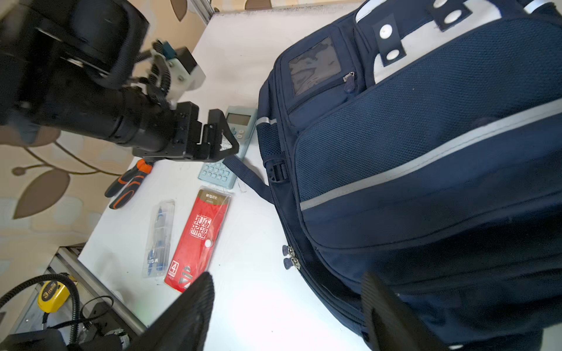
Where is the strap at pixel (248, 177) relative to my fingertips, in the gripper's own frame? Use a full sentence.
Move 6.5 cm to the left, 7.6 cm down and 25.0 cm forward.
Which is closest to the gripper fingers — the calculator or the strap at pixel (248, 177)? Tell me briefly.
The strap — that one's closer.
